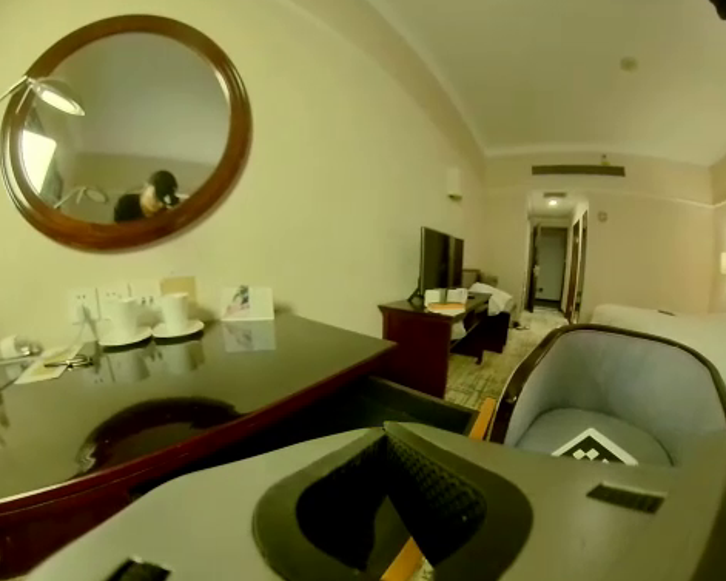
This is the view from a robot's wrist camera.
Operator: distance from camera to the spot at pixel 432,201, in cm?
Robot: Roughly 184.8 cm.
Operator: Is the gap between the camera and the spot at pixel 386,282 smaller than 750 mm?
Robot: no
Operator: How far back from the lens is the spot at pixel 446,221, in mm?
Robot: 2088 mm, roughly.
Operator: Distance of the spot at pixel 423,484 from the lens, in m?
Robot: 0.066 m from the camera.
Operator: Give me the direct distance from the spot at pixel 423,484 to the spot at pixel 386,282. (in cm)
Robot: Just about 137.0 cm.
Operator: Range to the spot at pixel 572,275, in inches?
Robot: Estimated at 134.1 in.
